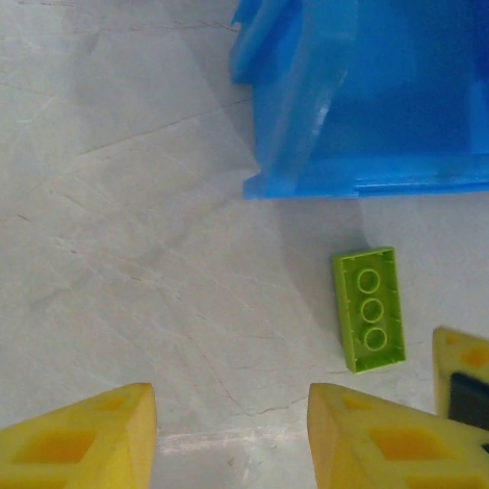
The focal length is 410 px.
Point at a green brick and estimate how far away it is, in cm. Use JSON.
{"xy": [364, 276], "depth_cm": 21.8}
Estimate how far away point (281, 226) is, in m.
0.216
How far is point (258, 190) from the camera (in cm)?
16.2
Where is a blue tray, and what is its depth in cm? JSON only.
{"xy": [383, 98], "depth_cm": 21.9}
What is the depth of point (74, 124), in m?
0.193
